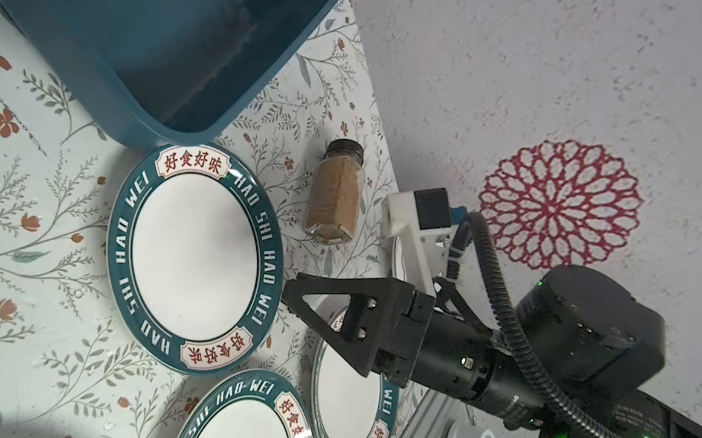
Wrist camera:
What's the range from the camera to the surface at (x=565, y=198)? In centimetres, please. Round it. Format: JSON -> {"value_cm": 65}
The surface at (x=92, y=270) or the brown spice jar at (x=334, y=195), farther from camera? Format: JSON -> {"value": "brown spice jar at (x=334, y=195)"}
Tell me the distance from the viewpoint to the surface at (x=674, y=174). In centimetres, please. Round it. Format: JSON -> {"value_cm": 59}
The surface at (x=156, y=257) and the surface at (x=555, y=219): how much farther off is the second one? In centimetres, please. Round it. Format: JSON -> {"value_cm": 37}
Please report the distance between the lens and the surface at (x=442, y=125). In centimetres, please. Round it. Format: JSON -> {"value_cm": 68}
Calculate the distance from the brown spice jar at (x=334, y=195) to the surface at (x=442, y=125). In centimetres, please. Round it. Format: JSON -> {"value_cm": 29}
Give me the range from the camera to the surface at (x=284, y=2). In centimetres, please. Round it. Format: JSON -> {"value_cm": 46}
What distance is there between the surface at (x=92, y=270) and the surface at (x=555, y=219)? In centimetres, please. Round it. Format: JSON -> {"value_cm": 60}
